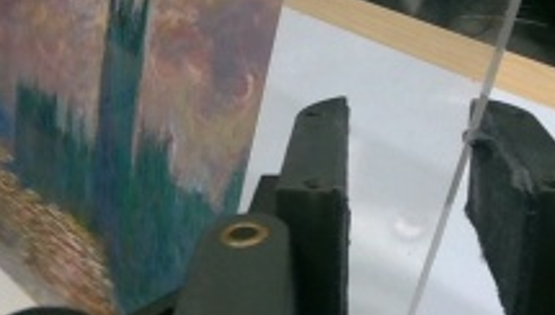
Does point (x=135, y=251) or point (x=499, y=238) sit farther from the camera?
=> point (x=135, y=251)
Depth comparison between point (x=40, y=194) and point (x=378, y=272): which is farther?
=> point (x=40, y=194)
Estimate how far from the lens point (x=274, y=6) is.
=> 4.6 in
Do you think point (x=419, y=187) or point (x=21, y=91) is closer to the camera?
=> point (x=419, y=187)
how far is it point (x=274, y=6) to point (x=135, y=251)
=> 3.9 in
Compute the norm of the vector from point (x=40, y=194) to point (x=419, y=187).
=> 6.1 in
